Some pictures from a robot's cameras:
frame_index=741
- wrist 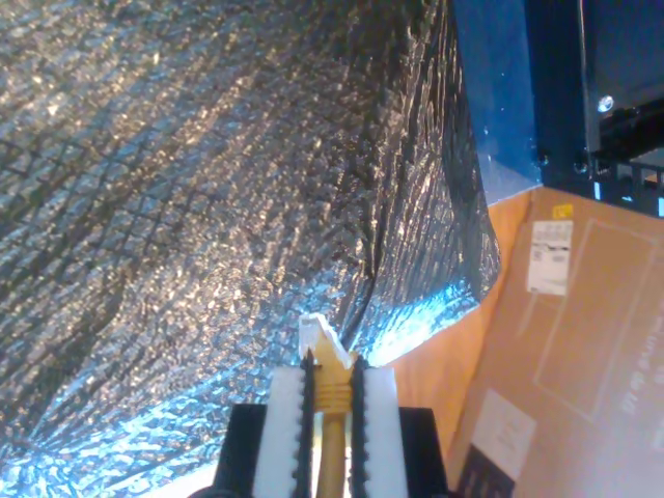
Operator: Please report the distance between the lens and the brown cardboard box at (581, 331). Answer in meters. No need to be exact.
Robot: 1.73
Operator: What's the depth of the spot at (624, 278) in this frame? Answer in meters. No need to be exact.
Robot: 1.61
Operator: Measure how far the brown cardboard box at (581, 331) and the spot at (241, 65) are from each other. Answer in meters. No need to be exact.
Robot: 1.64
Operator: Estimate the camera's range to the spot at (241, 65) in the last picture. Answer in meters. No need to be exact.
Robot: 0.28
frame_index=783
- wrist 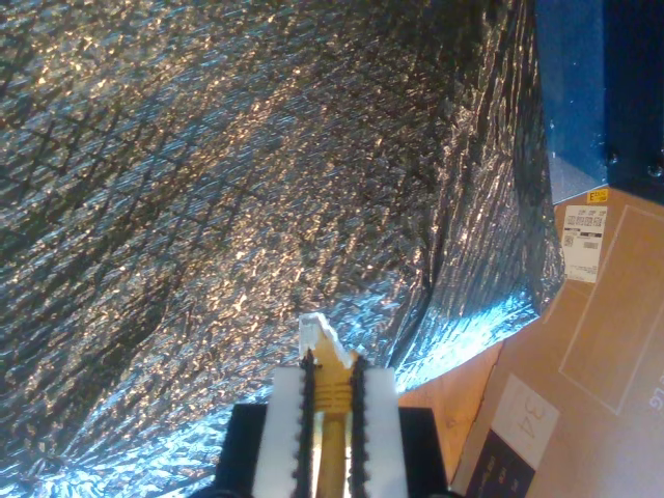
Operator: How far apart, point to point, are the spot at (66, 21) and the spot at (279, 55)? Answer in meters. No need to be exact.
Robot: 0.08
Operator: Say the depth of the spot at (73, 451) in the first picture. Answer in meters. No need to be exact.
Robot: 0.30
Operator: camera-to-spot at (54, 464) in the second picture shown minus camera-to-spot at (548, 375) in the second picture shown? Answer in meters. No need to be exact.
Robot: -1.64
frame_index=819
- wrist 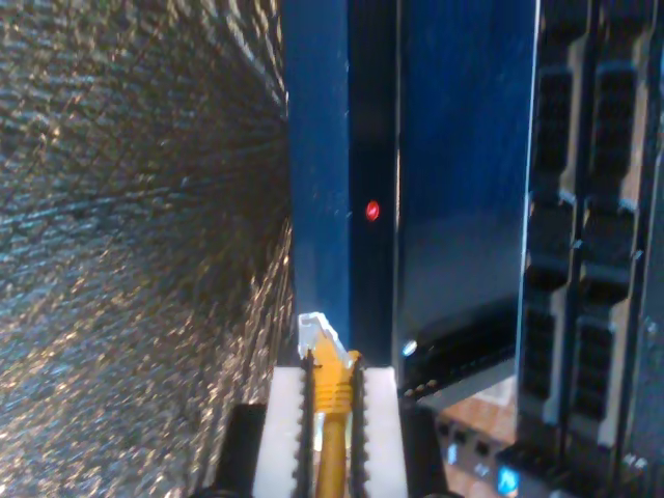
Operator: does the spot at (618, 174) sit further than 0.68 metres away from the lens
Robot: No
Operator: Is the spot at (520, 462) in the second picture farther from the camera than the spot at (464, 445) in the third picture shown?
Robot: Yes
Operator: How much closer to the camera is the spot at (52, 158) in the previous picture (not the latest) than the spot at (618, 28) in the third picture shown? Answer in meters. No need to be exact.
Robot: 0.04
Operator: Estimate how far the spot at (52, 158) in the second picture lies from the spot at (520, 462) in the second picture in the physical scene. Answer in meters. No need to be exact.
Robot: 2.05
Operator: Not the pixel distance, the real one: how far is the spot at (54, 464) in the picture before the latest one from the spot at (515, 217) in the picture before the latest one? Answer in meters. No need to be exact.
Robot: 0.24
